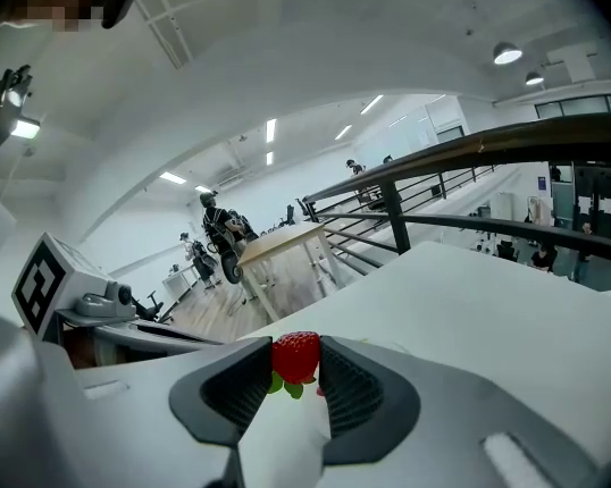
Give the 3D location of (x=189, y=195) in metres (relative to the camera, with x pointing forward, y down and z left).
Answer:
(5.160, -1.729, 4.019)

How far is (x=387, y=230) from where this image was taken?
8.411 ft

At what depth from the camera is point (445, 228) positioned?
8.585 ft

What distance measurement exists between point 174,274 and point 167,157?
11.321 feet

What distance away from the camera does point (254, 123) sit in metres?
1.864

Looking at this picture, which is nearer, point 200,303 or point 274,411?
point 274,411

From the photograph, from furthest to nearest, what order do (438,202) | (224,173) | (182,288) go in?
1. (224,173)
2. (182,288)
3. (438,202)

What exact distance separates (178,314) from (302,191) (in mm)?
4982

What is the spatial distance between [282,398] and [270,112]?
251.7 cm

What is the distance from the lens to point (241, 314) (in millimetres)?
2141

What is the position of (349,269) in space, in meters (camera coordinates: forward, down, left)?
(1.911, 0.289, -0.501)

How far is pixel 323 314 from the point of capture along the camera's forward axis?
353mm

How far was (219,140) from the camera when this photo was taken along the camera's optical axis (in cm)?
183.2

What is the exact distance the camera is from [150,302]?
278.5cm

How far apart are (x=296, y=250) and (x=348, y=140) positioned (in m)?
4.562

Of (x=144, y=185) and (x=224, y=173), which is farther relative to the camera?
(x=224, y=173)

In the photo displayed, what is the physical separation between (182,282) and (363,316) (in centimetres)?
554.1

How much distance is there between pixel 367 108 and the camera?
4195mm

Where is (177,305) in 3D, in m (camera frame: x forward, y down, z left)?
(3.569, 1.552, 3.262)

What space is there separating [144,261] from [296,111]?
4.413 m

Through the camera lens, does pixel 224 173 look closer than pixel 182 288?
No

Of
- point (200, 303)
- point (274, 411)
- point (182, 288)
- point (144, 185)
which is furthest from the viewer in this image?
point (182, 288)

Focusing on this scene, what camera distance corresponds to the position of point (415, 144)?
4425 mm
